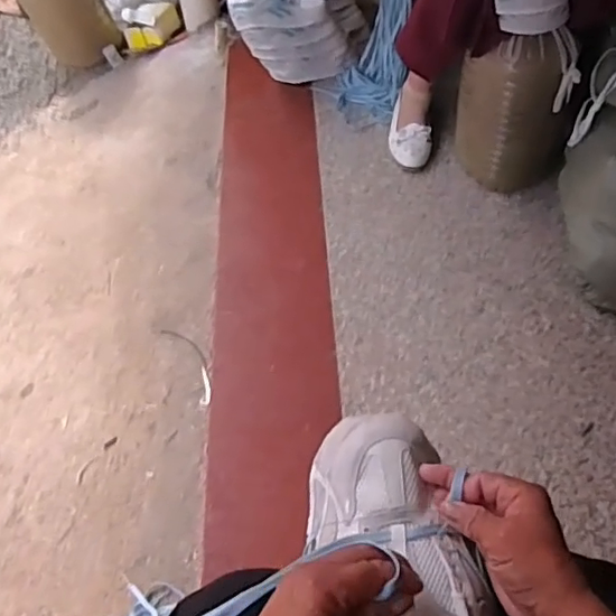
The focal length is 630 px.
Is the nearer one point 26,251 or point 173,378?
point 173,378

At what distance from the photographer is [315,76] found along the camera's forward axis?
1512 millimetres

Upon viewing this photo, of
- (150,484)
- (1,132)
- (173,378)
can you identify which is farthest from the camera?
(1,132)

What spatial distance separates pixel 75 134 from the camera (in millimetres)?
1643

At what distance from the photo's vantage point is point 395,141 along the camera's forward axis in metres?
1.35

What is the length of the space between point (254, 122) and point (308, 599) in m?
1.29

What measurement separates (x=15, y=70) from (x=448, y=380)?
5.012 feet

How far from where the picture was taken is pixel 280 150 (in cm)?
142.4

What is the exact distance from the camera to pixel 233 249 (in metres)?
1.26

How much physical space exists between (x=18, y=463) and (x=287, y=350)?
0.48 m

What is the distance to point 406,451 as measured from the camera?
491 millimetres

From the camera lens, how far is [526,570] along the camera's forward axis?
1.265 ft

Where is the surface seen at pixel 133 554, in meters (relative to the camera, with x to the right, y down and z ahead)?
(-0.249, 0.361, 0.962)

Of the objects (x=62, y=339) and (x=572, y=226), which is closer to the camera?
(x=572, y=226)

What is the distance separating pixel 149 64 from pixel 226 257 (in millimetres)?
800

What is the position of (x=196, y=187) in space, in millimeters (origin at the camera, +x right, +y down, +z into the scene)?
(-232, -257, 1397)

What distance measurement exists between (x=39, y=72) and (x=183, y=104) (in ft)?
1.73

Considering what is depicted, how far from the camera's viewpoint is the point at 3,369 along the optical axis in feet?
4.07

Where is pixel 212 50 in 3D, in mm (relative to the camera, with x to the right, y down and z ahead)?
(-240, -666, 1691)

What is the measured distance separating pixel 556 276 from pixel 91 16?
1.37 meters

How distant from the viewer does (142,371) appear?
1162 mm

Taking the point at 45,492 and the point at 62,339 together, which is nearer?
the point at 45,492

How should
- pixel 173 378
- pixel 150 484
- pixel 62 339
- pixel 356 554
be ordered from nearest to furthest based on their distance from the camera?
pixel 356 554
pixel 150 484
pixel 173 378
pixel 62 339
